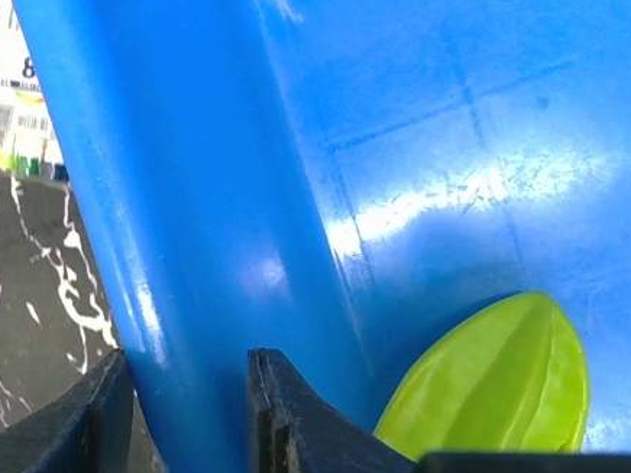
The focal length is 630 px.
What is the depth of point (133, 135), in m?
0.140
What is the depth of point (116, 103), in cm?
13.9
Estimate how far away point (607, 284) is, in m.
0.209
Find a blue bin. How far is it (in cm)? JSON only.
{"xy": [397, 128], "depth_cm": 22.3}
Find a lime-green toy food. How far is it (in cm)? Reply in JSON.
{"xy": [494, 392], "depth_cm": 18.3}
